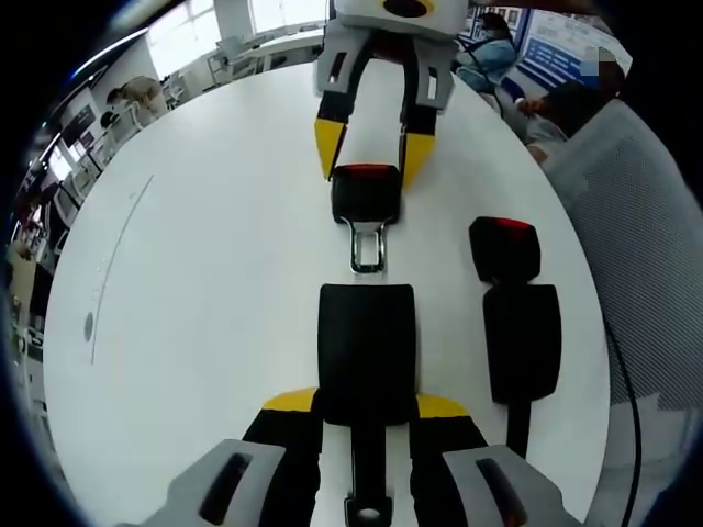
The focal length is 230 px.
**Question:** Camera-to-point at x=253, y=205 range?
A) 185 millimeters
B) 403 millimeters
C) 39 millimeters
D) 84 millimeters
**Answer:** A) 185 millimeters

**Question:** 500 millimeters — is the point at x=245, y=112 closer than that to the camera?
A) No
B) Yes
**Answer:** B) Yes

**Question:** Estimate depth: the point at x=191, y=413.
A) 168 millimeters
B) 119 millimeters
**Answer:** B) 119 millimeters

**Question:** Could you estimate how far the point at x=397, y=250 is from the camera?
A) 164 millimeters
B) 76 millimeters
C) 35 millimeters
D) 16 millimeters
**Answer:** A) 164 millimeters

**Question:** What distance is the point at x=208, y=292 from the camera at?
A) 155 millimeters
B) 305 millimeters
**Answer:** A) 155 millimeters

